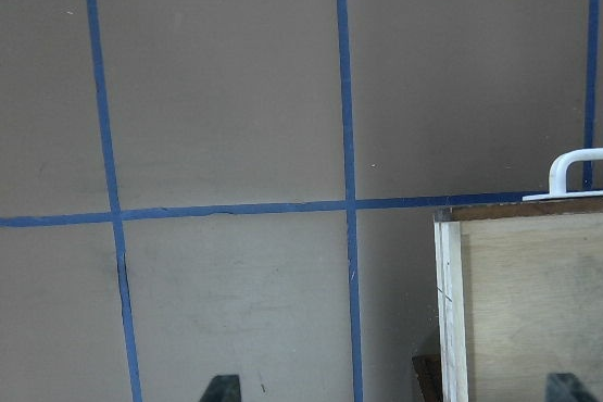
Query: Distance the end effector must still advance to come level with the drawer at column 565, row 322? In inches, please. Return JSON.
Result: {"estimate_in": 10}
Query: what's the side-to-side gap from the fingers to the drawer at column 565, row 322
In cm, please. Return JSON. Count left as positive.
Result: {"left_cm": -15}
